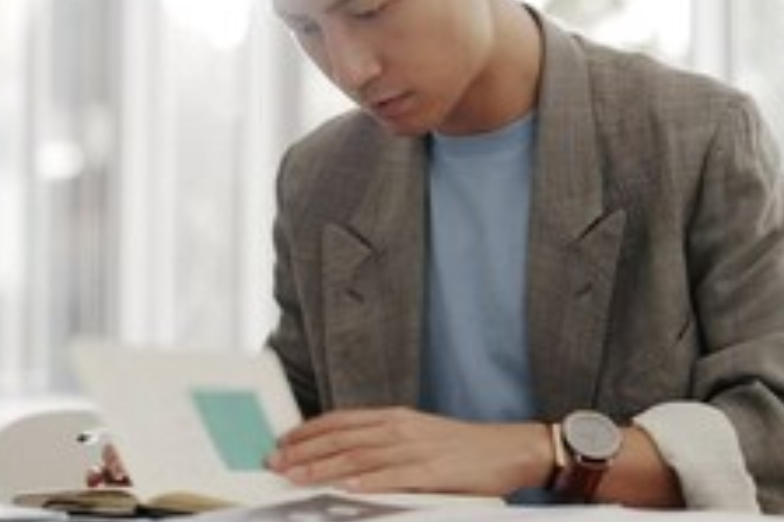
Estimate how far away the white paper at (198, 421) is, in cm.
145.3
